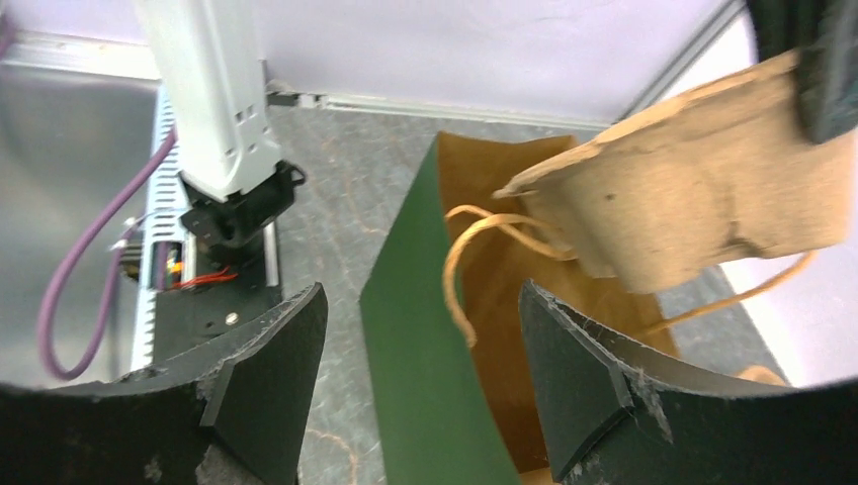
> is the bag @ (x=459, y=429) more right than the gripper fingers
Reply YES or NO.
YES.
